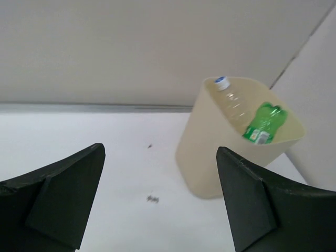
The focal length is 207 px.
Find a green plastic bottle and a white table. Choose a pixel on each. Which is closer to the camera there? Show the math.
Green plastic bottle: pixel (264, 123), depth: about 44.0 cm
White table: pixel (79, 131), depth: about 59.6 cm
Comparison: 44.0 < 59.6
Answer: green plastic bottle
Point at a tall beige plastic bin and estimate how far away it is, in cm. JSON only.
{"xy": [202, 157], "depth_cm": 47.7}
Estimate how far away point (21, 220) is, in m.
0.068
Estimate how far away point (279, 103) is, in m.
0.498
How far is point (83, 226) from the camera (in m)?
0.117
